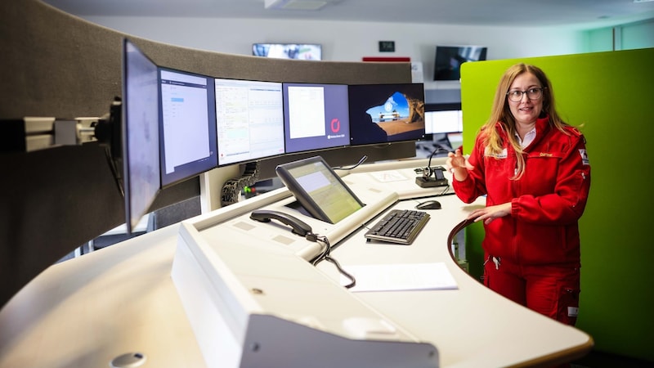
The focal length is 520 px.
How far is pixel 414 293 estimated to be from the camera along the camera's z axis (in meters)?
1.14

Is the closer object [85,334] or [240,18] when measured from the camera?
[85,334]

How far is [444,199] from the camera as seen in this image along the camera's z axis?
2160 mm

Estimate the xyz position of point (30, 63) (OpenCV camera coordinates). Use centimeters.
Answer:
(-58, -24, 102)

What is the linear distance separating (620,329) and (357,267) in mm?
1633

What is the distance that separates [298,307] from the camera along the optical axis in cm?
81

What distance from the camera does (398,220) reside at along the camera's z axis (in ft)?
5.65

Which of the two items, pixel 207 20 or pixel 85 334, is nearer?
pixel 85 334

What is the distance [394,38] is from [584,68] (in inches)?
214

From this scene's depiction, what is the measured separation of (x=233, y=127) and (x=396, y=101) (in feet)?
3.78

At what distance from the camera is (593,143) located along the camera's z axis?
7.57 ft

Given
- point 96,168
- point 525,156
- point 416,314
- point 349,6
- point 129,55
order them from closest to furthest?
point 129,55 → point 416,314 → point 96,168 → point 525,156 → point 349,6

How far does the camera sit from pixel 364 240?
5.12ft

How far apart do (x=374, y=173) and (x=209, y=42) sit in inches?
185

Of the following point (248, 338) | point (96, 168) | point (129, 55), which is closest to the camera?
point (248, 338)

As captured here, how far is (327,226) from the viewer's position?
156cm

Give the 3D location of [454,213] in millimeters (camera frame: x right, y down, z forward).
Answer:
(464, 109, 1905)

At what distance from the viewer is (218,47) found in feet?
21.5

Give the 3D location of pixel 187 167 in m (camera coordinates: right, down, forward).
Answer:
(-0.40, -0.05, 1.48)

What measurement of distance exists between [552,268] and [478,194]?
1.31 feet

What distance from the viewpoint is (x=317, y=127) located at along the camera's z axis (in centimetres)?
238

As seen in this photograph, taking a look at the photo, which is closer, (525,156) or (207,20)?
(525,156)

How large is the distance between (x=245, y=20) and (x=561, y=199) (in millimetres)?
5664
